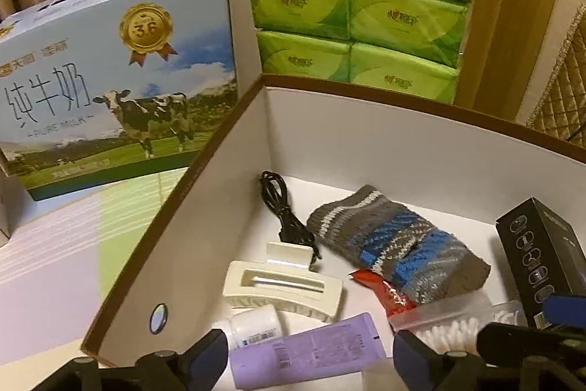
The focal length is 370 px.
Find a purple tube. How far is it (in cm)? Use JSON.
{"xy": [347, 346], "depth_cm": 25.5}
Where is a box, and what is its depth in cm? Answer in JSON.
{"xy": [112, 79], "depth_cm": 27.4}
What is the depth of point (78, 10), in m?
0.21
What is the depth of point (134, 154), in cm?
34.8
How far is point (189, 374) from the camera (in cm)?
10.7
